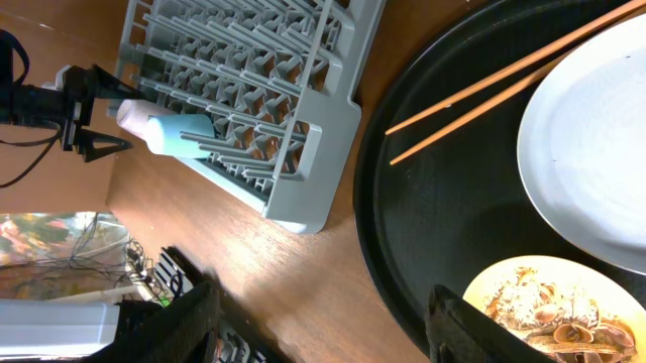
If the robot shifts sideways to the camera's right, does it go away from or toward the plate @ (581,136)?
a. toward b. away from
a
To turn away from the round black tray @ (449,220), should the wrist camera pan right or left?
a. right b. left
b
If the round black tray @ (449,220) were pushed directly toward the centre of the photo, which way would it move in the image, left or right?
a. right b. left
b
